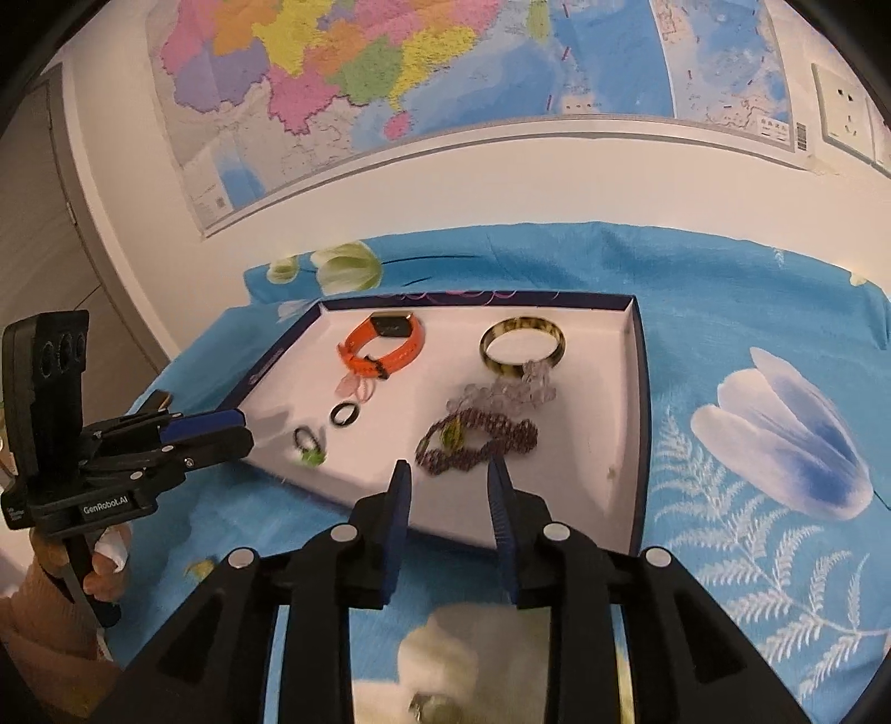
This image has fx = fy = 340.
> How wide is the orange watch, so I know how far to open the claw in meters? Roughly is fine. Return JSON.
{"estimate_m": 0.07}
> distance from camera to the orange watch in meters? Roughly is fine. Return JSON.
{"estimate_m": 0.28}
> How far is the tray from me, looking through this camera in meters? Roughly is fine. Return JSON.
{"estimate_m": 0.16}
> How distant is the tray located at (589, 463) from the orange watch located at (397, 325) in meters? Roughly is fine. Return JSON.
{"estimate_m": 0.19}
